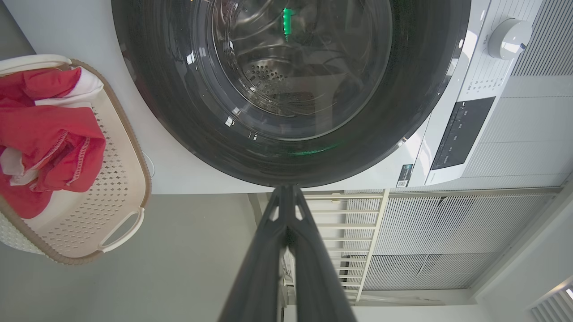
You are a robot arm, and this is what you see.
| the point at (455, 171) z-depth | 42.3 cm. |
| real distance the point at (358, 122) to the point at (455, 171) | 22.9 cm. |
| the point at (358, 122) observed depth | 38.3 cm. |
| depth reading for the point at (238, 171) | 42.1 cm. |
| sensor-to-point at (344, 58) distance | 34.8 cm. |
